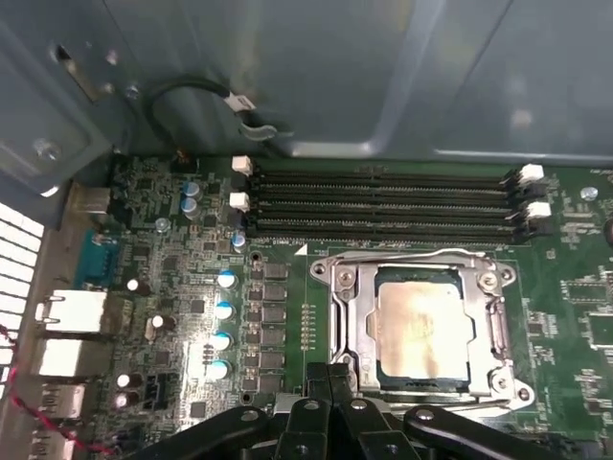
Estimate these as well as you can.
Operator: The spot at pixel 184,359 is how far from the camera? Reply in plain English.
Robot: That's 17.6cm.
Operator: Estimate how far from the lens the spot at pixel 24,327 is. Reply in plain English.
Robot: Maybe 14.6cm.
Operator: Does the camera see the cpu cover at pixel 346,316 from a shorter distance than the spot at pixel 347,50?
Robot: Nope
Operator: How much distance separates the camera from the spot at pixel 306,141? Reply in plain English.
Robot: Its depth is about 20.5cm.
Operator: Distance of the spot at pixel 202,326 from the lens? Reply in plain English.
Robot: That's 18.1cm.
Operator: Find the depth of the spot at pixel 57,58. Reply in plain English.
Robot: Close to 12.2cm.
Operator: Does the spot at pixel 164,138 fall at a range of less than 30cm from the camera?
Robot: Yep
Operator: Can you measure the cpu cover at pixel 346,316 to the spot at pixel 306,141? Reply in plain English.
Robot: I get 9.4cm.
